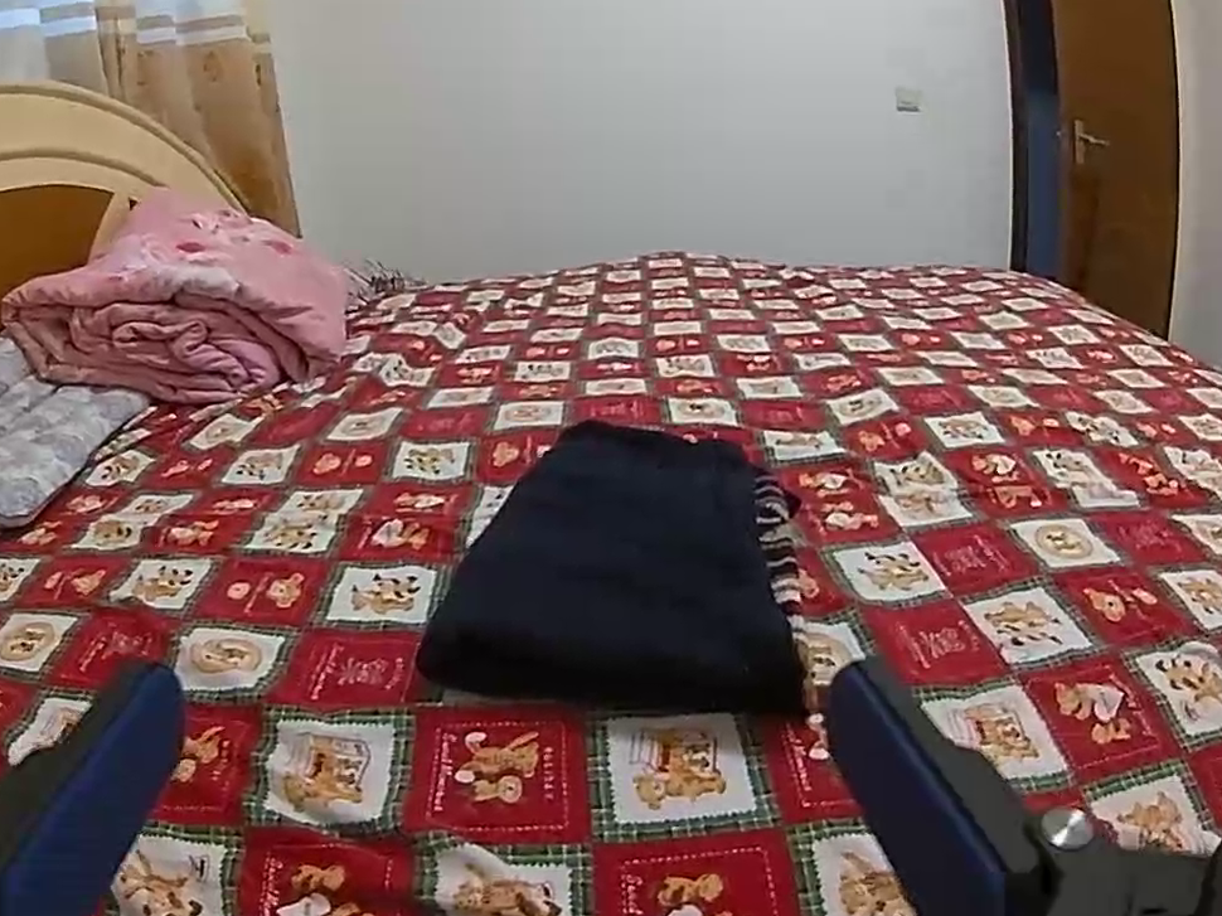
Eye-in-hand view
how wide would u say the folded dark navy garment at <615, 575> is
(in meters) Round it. roughly 0.21 meters
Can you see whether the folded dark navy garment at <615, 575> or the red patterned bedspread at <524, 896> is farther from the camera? the folded dark navy garment
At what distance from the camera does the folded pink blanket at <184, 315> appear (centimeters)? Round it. roughly 100 centimeters
